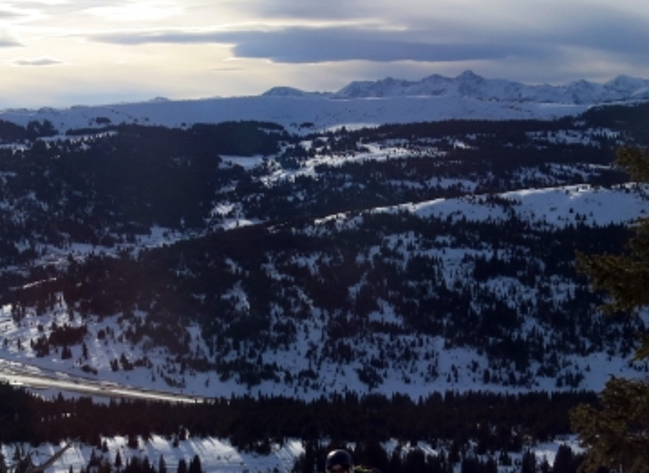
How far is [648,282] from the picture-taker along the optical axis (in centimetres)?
602

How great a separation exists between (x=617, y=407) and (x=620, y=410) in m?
0.04

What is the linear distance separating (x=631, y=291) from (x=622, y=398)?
86cm

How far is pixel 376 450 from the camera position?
7972cm

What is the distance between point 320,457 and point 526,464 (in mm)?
22452

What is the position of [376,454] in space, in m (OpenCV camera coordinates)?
(5.22, 20.96, 79.04)

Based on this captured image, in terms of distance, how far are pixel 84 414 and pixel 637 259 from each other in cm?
7876

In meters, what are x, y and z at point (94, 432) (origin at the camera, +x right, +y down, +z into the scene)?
(-19.88, 17.14, 73.50)

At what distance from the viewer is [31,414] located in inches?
3049

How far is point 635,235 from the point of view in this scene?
649cm

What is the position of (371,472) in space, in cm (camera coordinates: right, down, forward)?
(49, 237, 827)

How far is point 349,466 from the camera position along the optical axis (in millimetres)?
7983

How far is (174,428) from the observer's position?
76725mm

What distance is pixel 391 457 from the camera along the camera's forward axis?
77.8 m

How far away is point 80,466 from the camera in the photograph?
62.7 metres

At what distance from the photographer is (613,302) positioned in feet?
20.0
